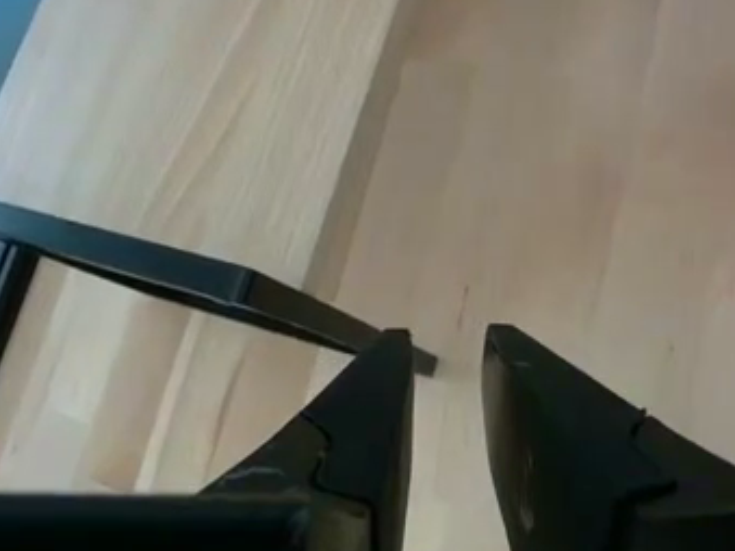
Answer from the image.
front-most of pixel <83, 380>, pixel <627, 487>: pixel <627, 487>
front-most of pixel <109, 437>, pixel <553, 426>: pixel <553, 426>
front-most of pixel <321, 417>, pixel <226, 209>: pixel <321, 417>
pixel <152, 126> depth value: 11 inches
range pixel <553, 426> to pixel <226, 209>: 8 inches
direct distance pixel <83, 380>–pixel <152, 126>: 9 inches
